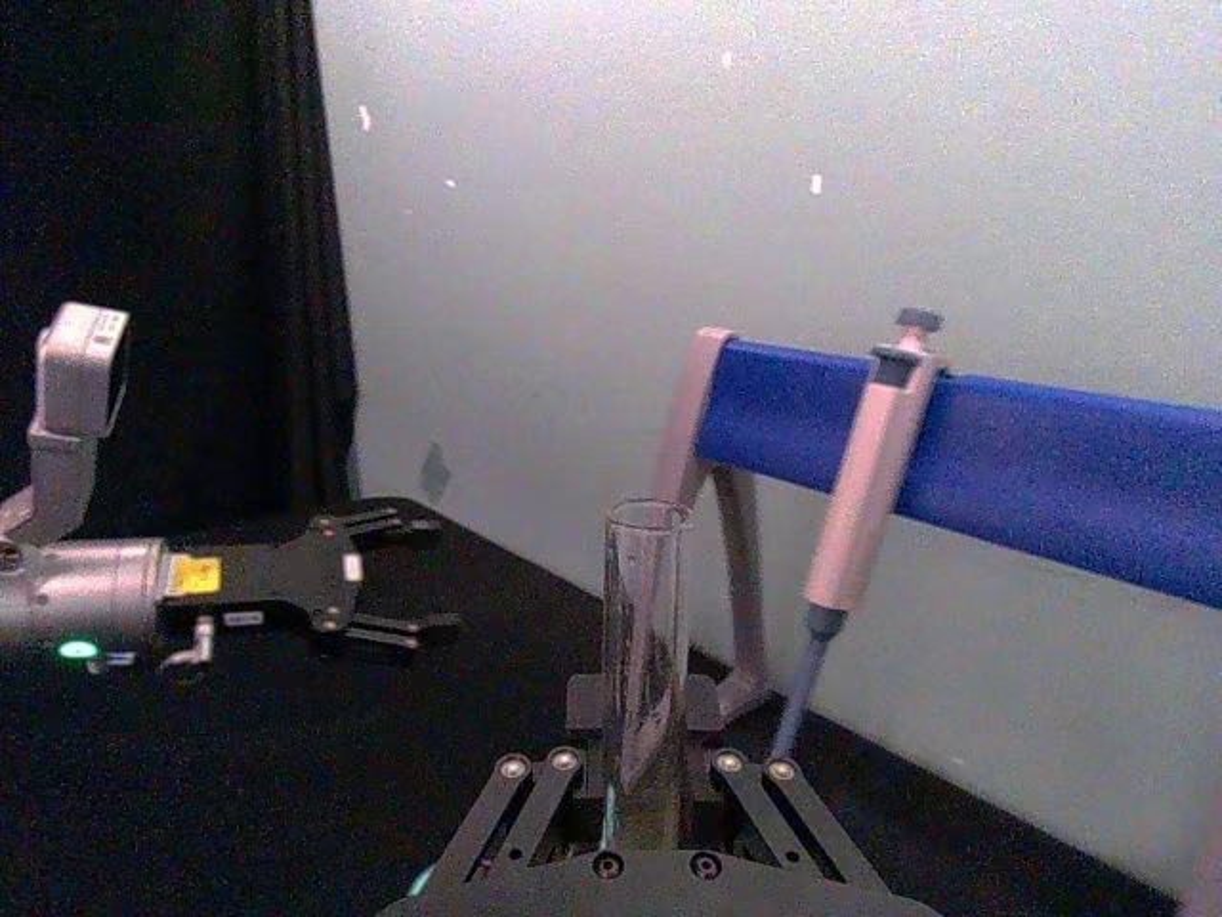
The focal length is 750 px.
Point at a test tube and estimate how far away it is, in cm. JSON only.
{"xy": [642, 587], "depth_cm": 13.2}
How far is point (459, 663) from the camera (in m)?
0.584
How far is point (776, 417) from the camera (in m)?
0.397
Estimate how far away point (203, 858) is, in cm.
38.6
